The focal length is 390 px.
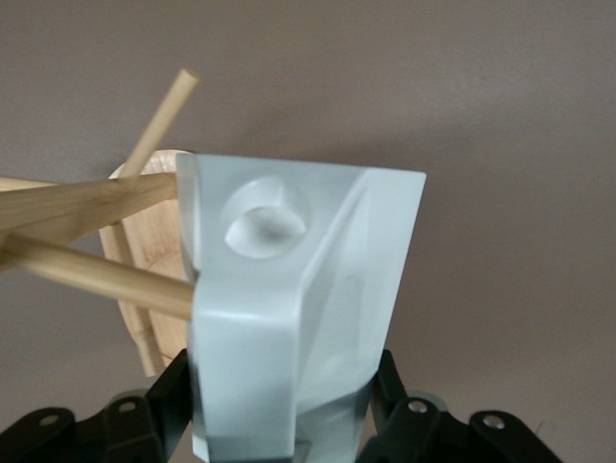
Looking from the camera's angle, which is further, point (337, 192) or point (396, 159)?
point (396, 159)

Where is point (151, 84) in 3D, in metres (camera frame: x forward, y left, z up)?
(0.337, 0.138, 0.129)

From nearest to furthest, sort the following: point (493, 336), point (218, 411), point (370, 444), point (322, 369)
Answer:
point (370, 444) < point (218, 411) < point (322, 369) < point (493, 336)

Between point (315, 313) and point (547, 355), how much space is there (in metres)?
0.439

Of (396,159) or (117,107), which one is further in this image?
(396,159)

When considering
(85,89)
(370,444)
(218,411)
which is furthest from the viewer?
(85,89)

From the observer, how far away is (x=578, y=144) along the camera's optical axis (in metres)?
0.407

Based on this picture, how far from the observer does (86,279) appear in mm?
100

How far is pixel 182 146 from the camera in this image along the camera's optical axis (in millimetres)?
350

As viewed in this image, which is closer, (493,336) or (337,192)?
(337,192)

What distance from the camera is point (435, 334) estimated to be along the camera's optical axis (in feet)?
1.386

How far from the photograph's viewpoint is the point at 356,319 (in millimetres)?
153

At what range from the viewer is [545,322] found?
1.445 ft

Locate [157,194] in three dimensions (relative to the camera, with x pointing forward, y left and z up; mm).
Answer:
(294, 115, 28)

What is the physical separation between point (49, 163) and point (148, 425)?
32.0 cm

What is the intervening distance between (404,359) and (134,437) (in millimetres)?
373

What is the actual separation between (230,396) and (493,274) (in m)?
0.377

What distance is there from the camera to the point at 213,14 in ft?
1.097

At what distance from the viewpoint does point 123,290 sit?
0.323 ft

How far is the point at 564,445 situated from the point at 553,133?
0.386 meters

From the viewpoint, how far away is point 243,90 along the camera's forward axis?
0.349 metres

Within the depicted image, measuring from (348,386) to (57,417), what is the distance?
103 mm

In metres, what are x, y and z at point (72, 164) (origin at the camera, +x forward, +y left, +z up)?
(0.339, 0.209, 0.060)
